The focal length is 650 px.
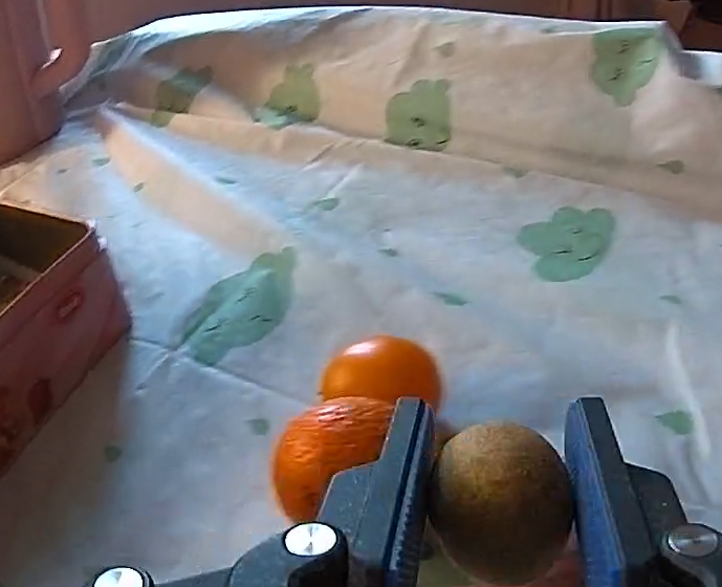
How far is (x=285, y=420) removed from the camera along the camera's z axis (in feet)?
0.73

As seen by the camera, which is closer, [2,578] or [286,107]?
[2,578]

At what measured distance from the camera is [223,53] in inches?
17.31

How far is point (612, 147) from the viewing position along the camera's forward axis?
0.32m

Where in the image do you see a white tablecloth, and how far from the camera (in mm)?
[697, 262], 259 mm

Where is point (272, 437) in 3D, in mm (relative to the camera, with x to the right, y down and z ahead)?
(-31, 49, 216)

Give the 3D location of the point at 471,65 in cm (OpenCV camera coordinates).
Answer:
(6.3, -13.6, 36.4)

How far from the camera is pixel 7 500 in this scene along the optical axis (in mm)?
203

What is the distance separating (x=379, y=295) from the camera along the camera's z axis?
0.27 meters

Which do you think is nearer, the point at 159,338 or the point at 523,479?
the point at 523,479

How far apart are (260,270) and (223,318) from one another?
3.2 cm

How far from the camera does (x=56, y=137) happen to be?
474 millimetres

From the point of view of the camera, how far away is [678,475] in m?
0.18

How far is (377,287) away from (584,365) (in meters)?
0.09

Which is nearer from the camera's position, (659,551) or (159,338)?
(659,551)

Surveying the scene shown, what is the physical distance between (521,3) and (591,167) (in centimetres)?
193.2

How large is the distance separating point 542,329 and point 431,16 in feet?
0.83

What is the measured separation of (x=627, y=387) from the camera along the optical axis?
210 millimetres
